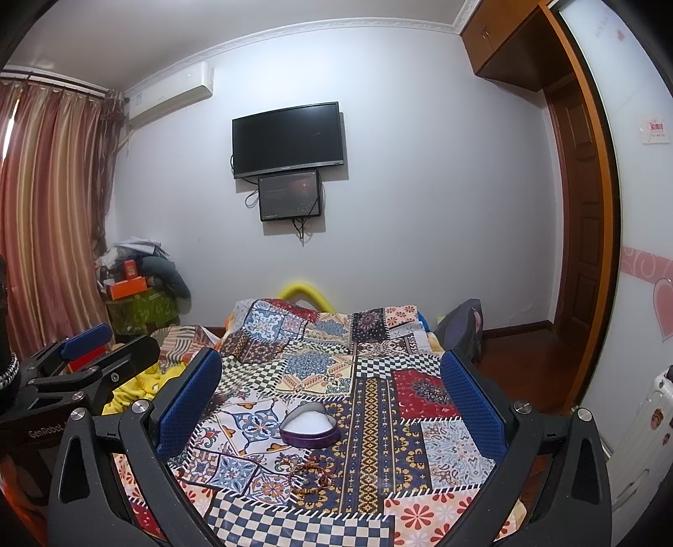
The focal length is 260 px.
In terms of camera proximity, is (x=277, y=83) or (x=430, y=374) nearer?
(x=430, y=374)

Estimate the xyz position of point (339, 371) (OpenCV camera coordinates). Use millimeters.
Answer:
(28, 217, 582)

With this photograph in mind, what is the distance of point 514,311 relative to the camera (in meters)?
1.646

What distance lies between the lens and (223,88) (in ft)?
4.806

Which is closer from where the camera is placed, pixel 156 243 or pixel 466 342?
pixel 466 342

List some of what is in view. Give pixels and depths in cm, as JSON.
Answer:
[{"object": "patchwork quilt", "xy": [379, 421], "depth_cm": 40.9}, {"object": "heart-shaped purple tin", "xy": [309, 427], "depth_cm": 39.6}]

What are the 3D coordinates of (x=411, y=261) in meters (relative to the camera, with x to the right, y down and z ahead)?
(0.547, -0.115, 1.638)

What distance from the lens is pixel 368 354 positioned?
81.7 centimetres

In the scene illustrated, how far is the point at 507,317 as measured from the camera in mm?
1663

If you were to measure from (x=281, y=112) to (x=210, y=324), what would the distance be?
163.6 cm

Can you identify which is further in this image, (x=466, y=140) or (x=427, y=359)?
(x=466, y=140)

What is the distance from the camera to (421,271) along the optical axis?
1.646 metres

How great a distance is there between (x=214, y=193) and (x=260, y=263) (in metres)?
0.612

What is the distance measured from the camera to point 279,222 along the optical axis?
1662 millimetres

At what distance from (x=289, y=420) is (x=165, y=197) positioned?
1.968 m

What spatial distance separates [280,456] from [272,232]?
1490 millimetres

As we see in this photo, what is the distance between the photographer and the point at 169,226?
1.732 metres

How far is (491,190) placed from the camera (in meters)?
1.470
